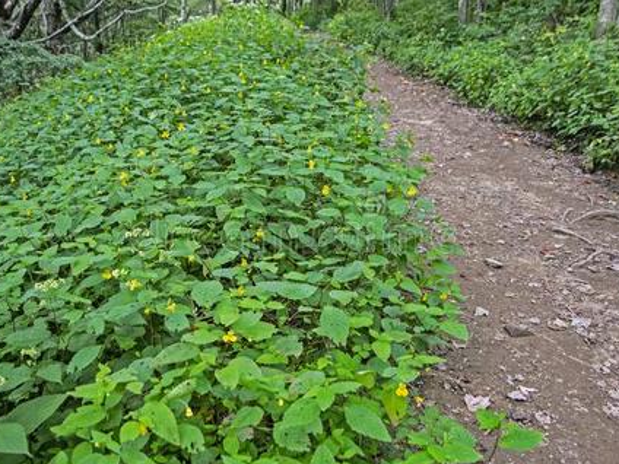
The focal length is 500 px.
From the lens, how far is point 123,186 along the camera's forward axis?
12.7 ft

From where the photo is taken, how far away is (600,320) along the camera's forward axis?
12.4 ft

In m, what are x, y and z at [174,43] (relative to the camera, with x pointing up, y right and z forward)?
(3.75, -2.68, 9.89)

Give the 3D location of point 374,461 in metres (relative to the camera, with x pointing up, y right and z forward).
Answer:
(-1.03, 0.29, 2.27)

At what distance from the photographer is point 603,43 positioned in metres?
8.22

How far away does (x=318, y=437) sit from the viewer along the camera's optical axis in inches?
81.1

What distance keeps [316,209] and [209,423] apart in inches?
77.3

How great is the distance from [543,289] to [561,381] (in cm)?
115

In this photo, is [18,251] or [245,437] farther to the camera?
[18,251]

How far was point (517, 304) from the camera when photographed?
13.1ft

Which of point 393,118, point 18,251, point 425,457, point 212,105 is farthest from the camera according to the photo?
point 393,118

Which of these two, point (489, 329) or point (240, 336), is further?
point (489, 329)

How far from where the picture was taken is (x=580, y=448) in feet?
8.87

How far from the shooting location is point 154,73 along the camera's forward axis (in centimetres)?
745

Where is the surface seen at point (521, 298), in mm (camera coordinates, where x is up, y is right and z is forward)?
(-535, 1714, 4060)

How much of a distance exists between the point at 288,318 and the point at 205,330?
1.96 ft

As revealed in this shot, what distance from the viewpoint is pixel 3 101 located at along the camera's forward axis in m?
9.90

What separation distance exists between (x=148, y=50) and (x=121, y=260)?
26.9 feet

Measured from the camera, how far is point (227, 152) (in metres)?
4.59

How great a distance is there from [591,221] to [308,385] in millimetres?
4418

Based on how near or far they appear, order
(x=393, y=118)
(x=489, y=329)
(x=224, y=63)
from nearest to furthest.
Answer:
(x=489, y=329), (x=224, y=63), (x=393, y=118)

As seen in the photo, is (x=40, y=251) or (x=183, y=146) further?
(x=183, y=146)

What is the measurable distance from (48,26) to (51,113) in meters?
9.15
